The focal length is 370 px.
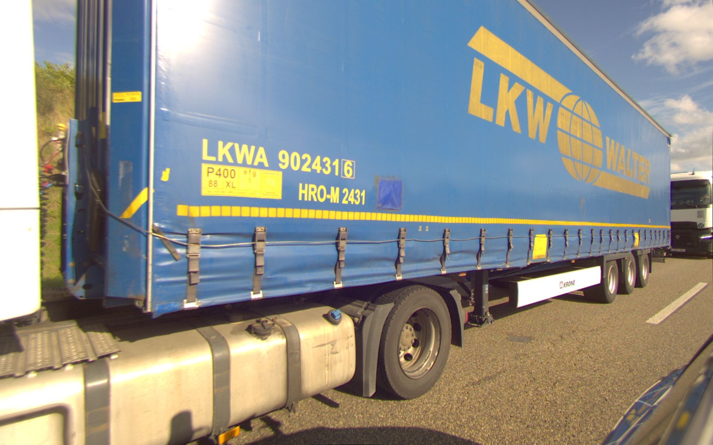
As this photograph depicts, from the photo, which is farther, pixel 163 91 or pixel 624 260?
pixel 624 260

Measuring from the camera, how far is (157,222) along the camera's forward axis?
5.82ft

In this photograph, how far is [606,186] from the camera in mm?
6484

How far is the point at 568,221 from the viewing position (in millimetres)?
5334

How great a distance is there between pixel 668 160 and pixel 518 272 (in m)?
8.24

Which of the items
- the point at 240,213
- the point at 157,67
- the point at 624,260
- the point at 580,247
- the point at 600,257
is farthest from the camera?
the point at 624,260

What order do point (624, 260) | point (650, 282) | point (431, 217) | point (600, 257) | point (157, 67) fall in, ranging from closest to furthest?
point (157, 67), point (431, 217), point (600, 257), point (624, 260), point (650, 282)

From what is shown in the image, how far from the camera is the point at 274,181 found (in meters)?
2.56

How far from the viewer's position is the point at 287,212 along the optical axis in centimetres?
250

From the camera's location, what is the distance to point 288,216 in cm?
222

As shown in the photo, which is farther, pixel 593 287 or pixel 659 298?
pixel 659 298

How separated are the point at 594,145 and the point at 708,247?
15085 mm

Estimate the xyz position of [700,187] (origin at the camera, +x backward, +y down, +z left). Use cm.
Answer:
(-1621, -132, -1535)

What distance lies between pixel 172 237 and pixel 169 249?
61mm

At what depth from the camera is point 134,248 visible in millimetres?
1771

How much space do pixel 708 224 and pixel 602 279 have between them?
13.8 metres

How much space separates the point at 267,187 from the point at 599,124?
6.10 m

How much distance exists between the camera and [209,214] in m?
1.89

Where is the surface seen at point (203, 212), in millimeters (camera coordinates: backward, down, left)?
(-1881, -30, 758)

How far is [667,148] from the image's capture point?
10.1m

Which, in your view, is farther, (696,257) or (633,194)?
(696,257)

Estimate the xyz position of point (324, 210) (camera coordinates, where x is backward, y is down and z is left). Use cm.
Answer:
(-240, -5, 18)

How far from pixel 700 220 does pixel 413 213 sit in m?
19.6
